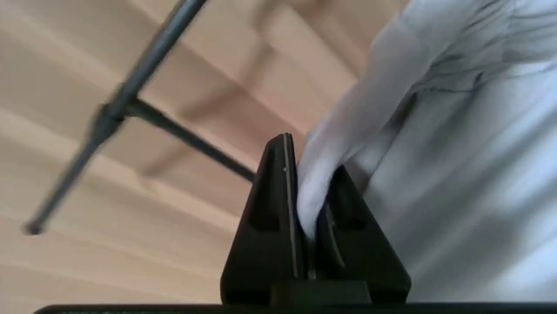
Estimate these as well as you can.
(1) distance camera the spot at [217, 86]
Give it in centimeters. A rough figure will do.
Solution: roughly 58 centimeters
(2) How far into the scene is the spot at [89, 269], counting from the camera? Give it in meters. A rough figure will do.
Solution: roughly 0.76 meters
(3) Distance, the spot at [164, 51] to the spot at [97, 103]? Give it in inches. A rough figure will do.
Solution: roughly 11 inches
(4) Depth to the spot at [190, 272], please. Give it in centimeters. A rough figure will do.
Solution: roughly 88 centimeters
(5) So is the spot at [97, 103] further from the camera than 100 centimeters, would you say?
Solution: no
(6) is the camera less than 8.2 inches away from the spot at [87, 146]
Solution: no
